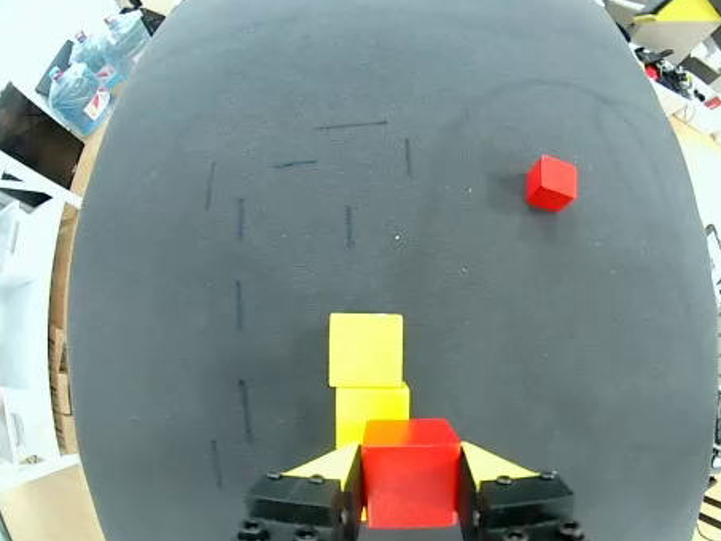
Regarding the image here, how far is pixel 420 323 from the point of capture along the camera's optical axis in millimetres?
222

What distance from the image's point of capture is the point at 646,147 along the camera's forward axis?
9.82 inches

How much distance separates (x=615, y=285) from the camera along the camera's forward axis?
21.9 centimetres

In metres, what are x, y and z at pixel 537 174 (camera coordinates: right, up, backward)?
(0.128, 0.077, -0.219)

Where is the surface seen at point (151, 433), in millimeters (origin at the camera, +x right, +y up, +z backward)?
(-180, -124, -215)

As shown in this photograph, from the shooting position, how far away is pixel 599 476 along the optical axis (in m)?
0.183

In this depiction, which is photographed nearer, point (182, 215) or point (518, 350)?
point (518, 350)

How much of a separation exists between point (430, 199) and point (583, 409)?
20.2cm

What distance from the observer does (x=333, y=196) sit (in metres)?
0.247

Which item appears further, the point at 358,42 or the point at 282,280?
the point at 358,42

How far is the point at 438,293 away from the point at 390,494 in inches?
6.08

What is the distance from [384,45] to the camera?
28.6 centimetres

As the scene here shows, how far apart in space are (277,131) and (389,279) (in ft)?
0.527

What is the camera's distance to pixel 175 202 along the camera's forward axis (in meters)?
0.257

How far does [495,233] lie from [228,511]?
0.301m

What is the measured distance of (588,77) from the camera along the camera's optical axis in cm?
27.2

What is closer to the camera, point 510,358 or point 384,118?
point 510,358

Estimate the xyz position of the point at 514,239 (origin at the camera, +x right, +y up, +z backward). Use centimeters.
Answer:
(11.4, 2.6, -23.1)

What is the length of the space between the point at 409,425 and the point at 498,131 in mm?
249

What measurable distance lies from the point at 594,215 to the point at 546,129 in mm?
91

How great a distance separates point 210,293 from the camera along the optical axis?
237mm
